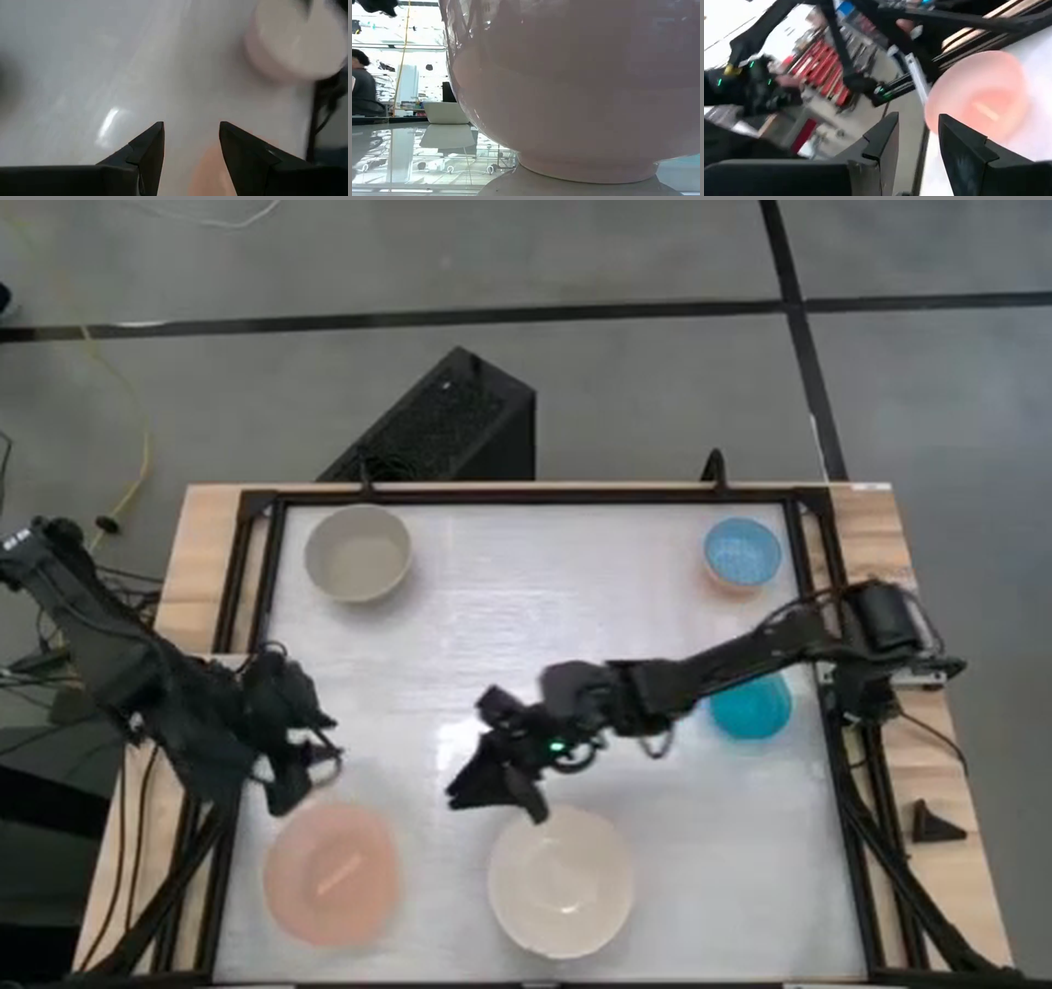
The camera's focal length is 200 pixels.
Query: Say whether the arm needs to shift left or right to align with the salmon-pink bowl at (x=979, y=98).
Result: Right
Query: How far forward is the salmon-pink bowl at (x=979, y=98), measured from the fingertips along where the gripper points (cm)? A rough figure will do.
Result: 24 centimetres
